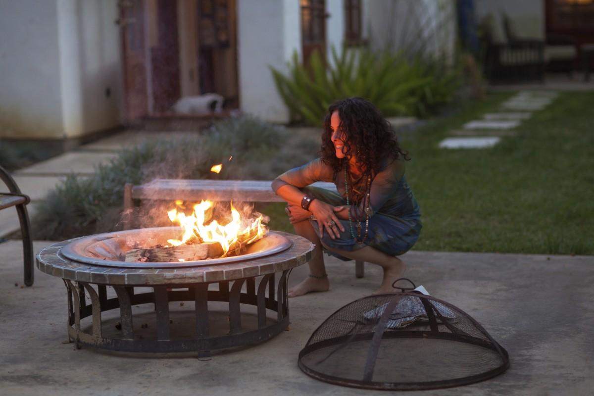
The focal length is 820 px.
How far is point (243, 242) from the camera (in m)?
4.07
